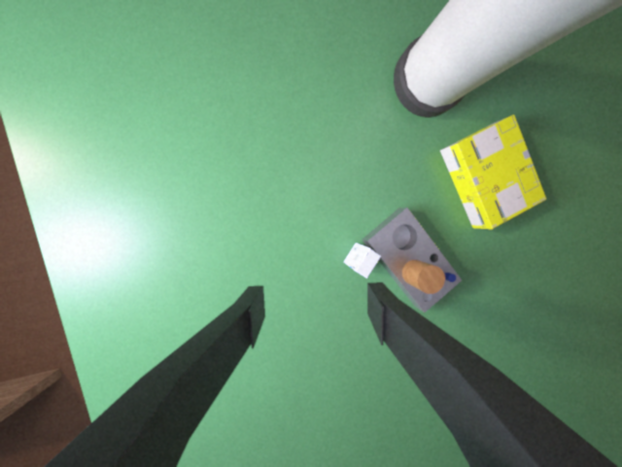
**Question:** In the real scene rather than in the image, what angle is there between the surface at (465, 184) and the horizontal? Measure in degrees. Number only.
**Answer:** 90

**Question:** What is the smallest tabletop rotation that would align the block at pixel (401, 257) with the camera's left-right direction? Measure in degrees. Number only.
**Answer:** 50

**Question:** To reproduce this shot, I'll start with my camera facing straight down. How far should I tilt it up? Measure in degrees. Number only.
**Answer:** 8

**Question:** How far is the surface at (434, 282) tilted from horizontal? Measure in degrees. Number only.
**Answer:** 0

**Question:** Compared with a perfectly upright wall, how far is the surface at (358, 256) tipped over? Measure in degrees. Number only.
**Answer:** 1

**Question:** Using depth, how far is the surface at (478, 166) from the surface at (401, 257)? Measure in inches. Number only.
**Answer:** 5

